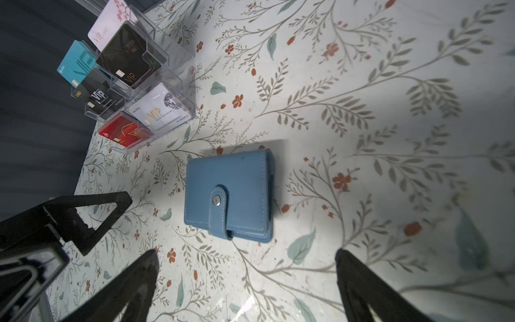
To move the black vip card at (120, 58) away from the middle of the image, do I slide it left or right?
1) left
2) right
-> 1
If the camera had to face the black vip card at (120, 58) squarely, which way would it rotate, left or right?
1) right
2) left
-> 2
